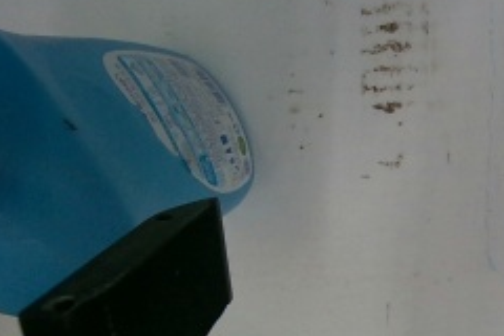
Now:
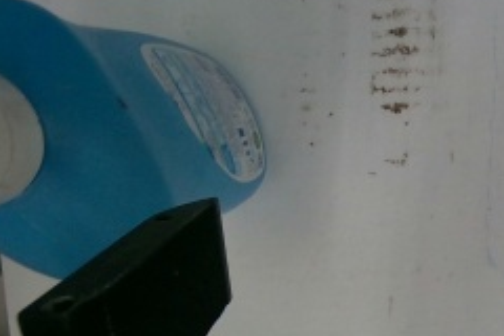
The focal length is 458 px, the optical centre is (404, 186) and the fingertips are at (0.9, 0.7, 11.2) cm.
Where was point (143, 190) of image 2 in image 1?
[99, 217]
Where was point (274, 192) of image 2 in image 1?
[263, 198]
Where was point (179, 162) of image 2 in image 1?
[144, 182]
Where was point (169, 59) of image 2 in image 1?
[138, 67]
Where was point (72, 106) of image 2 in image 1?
[8, 132]
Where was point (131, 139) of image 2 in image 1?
[82, 163]
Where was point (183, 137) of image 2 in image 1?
[152, 152]
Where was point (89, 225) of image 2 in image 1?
[41, 258]
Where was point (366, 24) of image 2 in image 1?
[355, 20]
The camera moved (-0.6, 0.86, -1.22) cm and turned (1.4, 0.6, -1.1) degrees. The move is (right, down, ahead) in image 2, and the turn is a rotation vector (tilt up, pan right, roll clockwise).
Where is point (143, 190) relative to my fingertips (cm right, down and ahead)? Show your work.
Match in image 1: (99, 217)
Lens distortion: small
With the camera's turn undone = (99, 217) rotated by (-1.4, -0.6, 1.1) degrees = (91, 223)
Parallax in x = 91 − 143 = -52 px
Pixels from centre = 91 − 404 = -313 px
Depth = (focal length × move right − pixels from centre × move ahead) ÷ parallax = (458 × (-0.6) − (-313) × (-1.22)) ÷ (-52) = (-274.8 − 381.86) ÷ (-52) = -656.66 ÷ (-52) = 12.6 cm
Right of the camera = (x − centre x) × depth ÷ focal length = (143 − 404) × 12.6 ÷ 458 = -7.2 cm
Down from the camera = (y − centre y) × depth ÷ focal length = (190 − 186) × 12.6 ÷ 458 = 0.1 cm
From the fingertips = (right, down, depth) − fingertips = (-7.2, 0.1, 12.6) − (0.9, 0.7, 11.2) = (-8.1, -0.6, 1.4) cm
Between the fingers? no
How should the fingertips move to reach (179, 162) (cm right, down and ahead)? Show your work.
Match in image 1: (144, 182)
Lens distortion: small
With the camera's turn undone = (144, 182) rotated by (-1.4, -0.6, 1.1) degrees = (138, 188)
Parallax in x = 138 − 179 = -41 px
Pixels from centre = 138 − 404 = -266 px
Depth = (focal length × move right − pixels from centre × move ahead) ÷ parallax = (458 × (-0.6) − (-266) × (-1.22)) ÷ (-41) = (-274.8 − 324.52) ÷ (-41) = -599.32 ÷ (-41) = 14.6 cm
Right of the camera = (x − centre x) × depth ÷ focal length = (179 − 404) × 14.6 ÷ 458 = -7.2 cm
Down from the camera = (y − centre y) × depth ÷ focal length = (162 − 186) × 14.6 ÷ 458 = -0.8 cm
From the fingertips = (right, down, depth) − fingertips = (-7.2, -0.8, 14.6) − (0.9, 0.7, 11.2) = (-8.1, -1.5, 3.4) cm
Between the fingers? no
